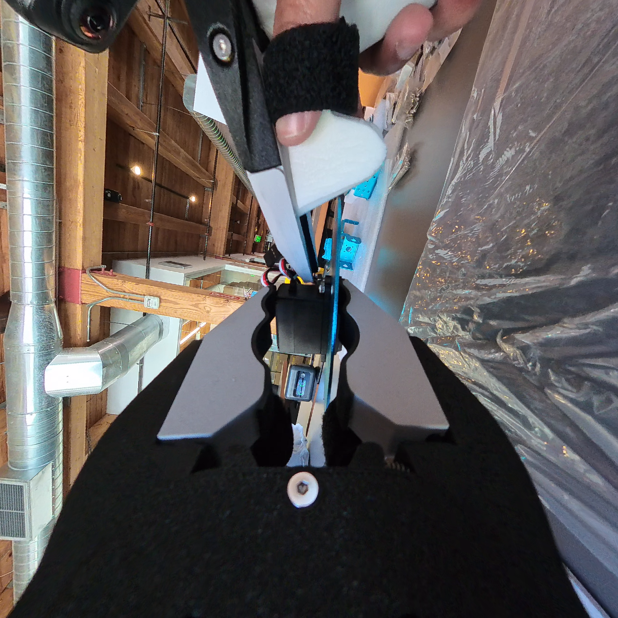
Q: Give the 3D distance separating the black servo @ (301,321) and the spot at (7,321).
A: 3.09 m
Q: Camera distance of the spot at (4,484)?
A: 2.27 m
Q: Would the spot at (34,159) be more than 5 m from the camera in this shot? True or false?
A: False
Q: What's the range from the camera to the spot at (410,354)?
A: 0.09 m
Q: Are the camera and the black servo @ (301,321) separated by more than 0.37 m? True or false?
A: False
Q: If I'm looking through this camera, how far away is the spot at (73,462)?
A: 2.99 m
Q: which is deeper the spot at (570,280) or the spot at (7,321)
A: The spot at (7,321)
